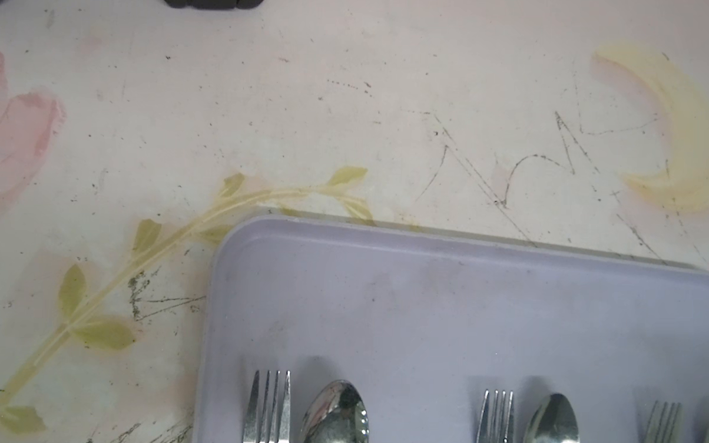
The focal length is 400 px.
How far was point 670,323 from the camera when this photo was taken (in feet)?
1.016

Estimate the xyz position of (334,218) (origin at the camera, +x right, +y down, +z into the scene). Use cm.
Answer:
(-1.4, -0.1, 25.1)

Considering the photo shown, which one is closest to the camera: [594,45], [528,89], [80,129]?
[80,129]

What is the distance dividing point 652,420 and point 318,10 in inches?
13.45

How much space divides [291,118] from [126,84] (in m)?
0.105

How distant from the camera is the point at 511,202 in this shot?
0.303 meters

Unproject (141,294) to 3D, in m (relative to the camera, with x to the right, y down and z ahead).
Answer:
(-0.115, 0.036, 0.195)

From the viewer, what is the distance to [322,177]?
25.8 cm

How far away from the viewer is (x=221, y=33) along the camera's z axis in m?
0.268

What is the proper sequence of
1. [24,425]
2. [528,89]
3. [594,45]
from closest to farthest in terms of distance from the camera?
1. [24,425]
2. [528,89]
3. [594,45]

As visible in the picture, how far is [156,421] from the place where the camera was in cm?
17.9

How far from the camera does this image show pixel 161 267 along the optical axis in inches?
8.03

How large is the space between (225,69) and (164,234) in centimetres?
11.5

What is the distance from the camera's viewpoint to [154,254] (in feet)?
0.673

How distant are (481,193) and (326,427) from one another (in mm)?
186

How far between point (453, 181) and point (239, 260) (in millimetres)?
159

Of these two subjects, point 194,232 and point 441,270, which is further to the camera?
point 441,270

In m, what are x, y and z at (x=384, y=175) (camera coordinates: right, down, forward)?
(0.017, -0.028, 0.274)

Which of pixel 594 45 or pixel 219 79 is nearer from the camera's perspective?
pixel 219 79

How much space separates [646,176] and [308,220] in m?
0.286

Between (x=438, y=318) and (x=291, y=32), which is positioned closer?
(x=438, y=318)

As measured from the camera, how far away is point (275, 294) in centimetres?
21.8

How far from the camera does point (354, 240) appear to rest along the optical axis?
9.61 inches
